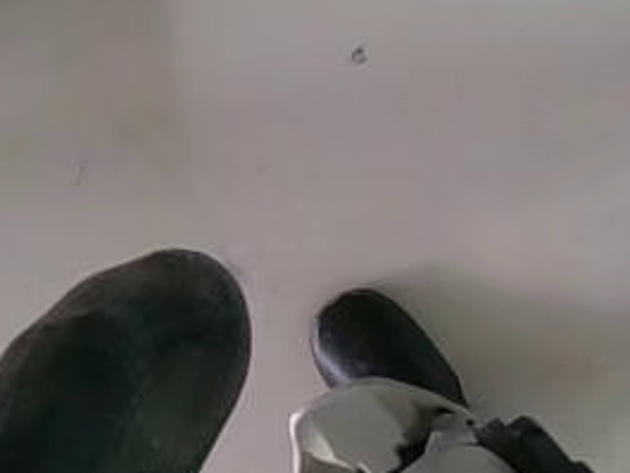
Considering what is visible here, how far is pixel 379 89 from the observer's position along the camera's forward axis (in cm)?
66.2

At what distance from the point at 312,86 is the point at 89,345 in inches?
23.49

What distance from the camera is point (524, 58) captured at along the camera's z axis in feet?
2.147

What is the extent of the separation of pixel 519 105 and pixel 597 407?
0.723ft

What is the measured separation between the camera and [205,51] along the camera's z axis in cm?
66.8

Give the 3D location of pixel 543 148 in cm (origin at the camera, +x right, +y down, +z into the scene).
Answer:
(16.0, -6.1, 65.8)

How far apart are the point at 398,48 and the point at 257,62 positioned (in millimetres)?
97

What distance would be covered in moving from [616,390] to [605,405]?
1.3cm

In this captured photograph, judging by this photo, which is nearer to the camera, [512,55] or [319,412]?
[319,412]

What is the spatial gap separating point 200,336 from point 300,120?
581 millimetres

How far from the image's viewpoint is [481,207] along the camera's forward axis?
66.4 centimetres

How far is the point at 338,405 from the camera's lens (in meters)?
0.347

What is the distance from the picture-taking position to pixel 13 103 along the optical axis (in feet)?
2.228

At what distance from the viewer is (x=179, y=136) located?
67.3cm

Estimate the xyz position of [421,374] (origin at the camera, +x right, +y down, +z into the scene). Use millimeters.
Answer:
(73, 92, 645)

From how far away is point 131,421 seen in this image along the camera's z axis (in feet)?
0.254

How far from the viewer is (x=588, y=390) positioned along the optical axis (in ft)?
2.193

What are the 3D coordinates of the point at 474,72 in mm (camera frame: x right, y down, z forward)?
(111, -113, 657)

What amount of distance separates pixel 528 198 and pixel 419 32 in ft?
0.453
